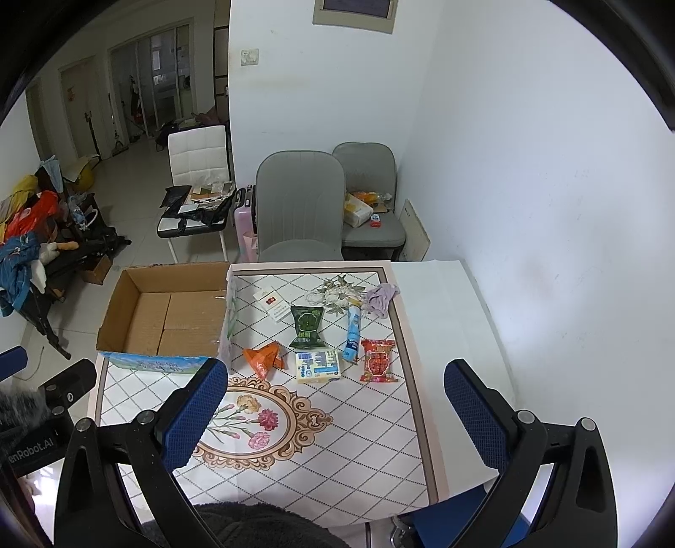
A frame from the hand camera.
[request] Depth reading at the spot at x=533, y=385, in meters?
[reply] The spot at x=533, y=385 appears at a camera distance of 0.53 m.
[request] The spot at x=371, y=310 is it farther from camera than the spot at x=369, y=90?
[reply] No
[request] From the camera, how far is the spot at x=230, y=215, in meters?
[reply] Relative to the camera, the spot at x=230, y=215 sits at a depth of 1.59 m.
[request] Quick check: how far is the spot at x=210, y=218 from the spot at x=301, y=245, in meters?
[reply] A string stretched from the spot at x=210, y=218 to the spot at x=301, y=245 would measure 0.54 m.
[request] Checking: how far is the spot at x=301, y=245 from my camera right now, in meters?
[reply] The depth of the spot at x=301, y=245 is 1.23 m.
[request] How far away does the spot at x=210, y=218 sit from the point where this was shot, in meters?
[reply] The camera is separated from the spot at x=210, y=218 by 1.27 m.
